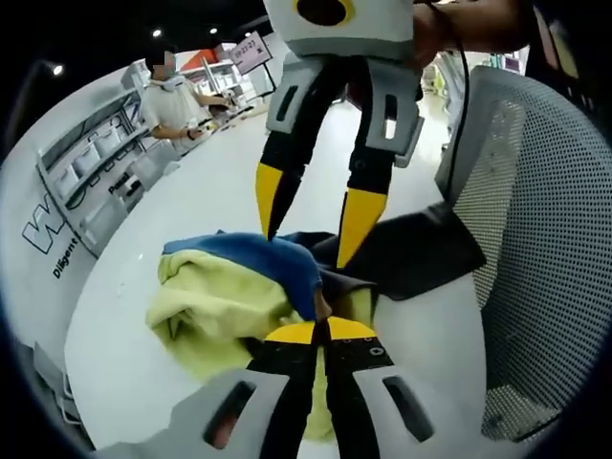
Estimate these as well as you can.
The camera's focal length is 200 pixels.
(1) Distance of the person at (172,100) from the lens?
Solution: 94 centimeters
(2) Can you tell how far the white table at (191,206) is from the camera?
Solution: 40 centimeters
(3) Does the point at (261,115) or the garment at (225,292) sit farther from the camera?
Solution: the point at (261,115)
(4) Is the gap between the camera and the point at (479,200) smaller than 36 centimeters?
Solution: yes
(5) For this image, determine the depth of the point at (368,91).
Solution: 9 centimeters
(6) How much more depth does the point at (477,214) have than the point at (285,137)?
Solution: 4 centimeters
